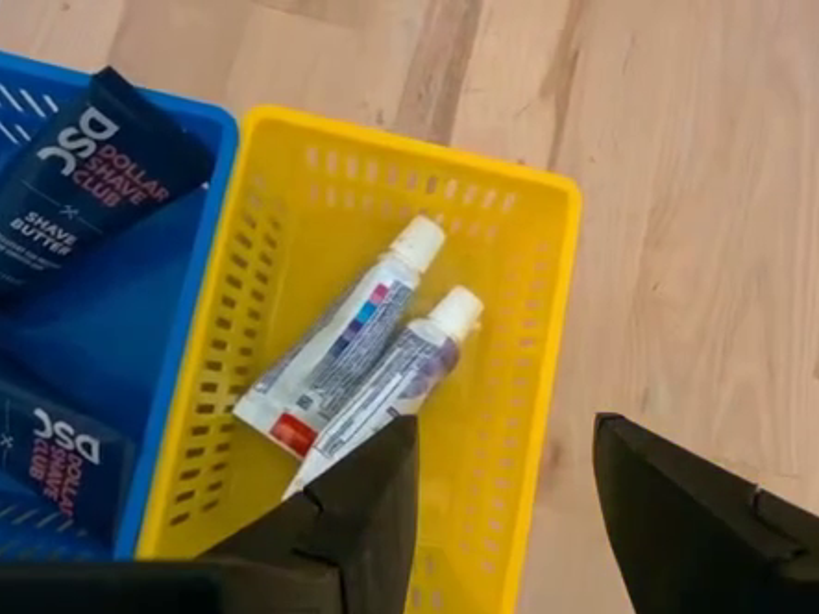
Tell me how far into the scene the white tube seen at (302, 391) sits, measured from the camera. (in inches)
That's 8.7 inches.
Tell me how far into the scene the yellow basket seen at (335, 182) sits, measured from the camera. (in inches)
That's 8.6 inches.
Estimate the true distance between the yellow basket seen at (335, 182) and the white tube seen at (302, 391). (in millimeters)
Just about 77 millimeters.
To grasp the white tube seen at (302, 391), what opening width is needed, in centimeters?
Approximately 2.5 centimeters.
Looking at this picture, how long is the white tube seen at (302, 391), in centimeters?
9.9 centimeters, roughly.
